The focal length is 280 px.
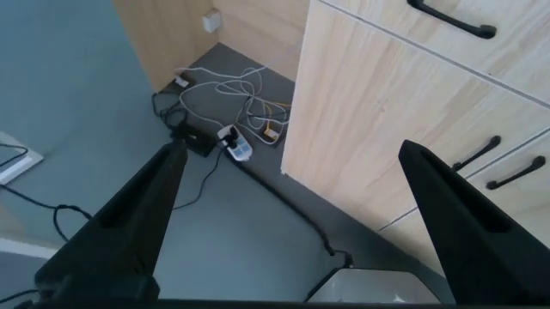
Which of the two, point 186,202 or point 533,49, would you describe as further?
point 186,202

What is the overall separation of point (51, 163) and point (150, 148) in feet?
1.18

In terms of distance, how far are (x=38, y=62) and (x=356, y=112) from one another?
144.3 cm

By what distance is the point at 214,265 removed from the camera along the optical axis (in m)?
1.00

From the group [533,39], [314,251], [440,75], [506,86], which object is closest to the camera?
[533,39]

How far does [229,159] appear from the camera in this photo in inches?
46.12

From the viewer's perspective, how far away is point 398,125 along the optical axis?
0.62 m

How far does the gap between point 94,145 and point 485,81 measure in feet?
4.12

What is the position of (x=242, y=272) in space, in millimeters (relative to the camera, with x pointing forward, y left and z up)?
(998, 113, -392)

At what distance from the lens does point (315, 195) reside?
114.1 cm

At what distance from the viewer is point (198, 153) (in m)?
1.15

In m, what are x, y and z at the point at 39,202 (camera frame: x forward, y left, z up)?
(1.023, 0.839, -0.154)

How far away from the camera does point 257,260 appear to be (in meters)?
1.02

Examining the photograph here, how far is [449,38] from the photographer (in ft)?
1.43

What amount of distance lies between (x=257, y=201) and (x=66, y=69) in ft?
3.46

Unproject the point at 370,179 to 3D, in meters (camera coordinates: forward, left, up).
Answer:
(0.824, -0.274, -0.058)

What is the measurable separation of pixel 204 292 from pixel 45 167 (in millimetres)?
762

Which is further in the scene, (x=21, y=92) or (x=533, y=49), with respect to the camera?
(x=21, y=92)

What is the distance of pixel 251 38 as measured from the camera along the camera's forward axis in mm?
1280

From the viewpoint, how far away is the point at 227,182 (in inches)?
44.48

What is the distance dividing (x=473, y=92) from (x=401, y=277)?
58.1 cm

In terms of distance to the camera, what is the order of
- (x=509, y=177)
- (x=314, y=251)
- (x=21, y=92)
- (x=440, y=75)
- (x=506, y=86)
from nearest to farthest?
(x=506, y=86), (x=440, y=75), (x=509, y=177), (x=314, y=251), (x=21, y=92)

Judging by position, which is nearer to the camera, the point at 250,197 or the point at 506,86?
the point at 506,86
